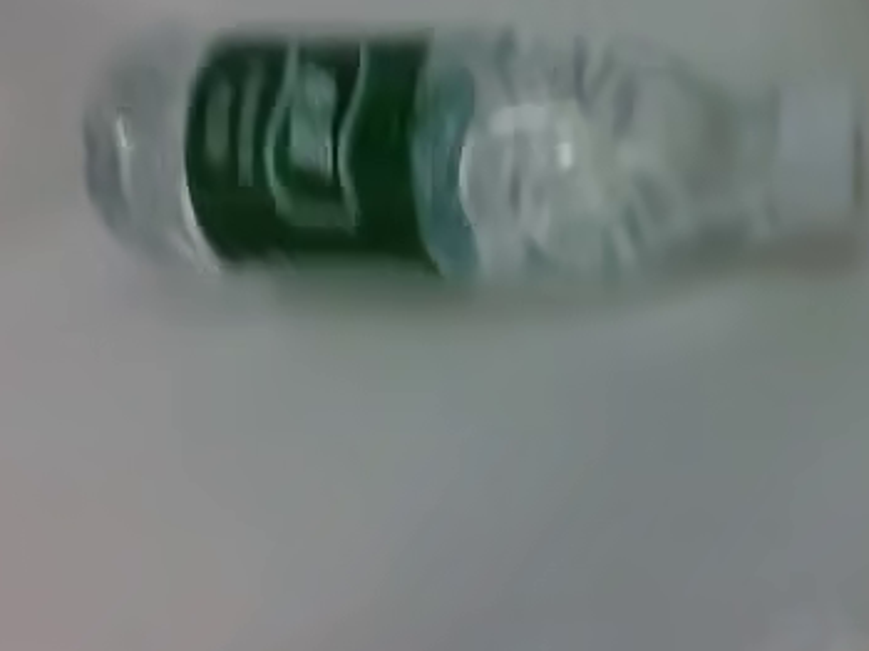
How wide is the bottle, for grasping purposes in centimetres?

about 5.9 cm

Length of the bottle in centimetres?

about 18.0 cm

